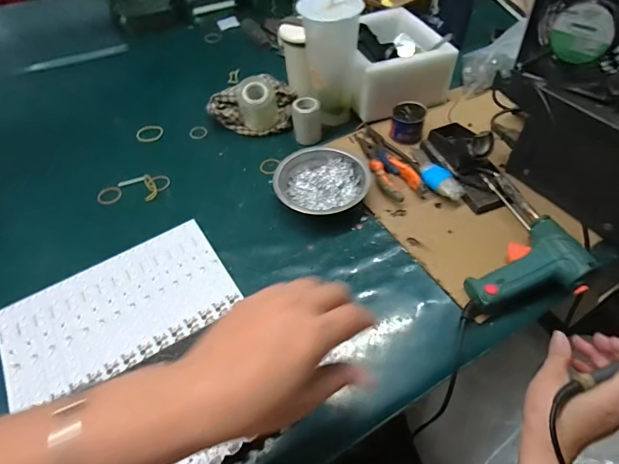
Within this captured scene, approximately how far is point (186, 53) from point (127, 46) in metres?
0.162

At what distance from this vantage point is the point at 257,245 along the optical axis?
0.498m

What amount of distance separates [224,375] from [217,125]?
0.522m

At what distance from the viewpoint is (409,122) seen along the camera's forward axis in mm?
575

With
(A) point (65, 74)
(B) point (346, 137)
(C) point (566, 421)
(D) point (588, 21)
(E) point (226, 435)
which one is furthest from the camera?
(A) point (65, 74)

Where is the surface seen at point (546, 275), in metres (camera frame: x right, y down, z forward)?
(0.261, 0.048, 0.402)

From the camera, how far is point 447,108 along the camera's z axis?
64.3cm

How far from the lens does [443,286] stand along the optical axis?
0.435 m

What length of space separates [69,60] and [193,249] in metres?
0.554

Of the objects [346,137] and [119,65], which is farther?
[119,65]

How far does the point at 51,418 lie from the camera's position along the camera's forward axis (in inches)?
7.78

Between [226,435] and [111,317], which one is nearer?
[226,435]

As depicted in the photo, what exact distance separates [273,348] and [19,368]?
346 mm

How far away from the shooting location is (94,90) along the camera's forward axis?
756mm

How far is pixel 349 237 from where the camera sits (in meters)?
0.493

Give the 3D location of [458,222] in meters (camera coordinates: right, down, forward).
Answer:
(0.199, -0.013, 0.492)

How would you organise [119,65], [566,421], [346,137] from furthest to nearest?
1. [119,65]
2. [346,137]
3. [566,421]

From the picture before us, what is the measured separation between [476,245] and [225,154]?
1.326ft

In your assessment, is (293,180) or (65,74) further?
(65,74)

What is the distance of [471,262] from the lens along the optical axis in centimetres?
44.7

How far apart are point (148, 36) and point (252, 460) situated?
0.903 m

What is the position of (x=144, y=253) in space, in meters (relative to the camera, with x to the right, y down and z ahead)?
(-0.207, 0.028, 0.489)

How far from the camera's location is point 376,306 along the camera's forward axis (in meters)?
0.434
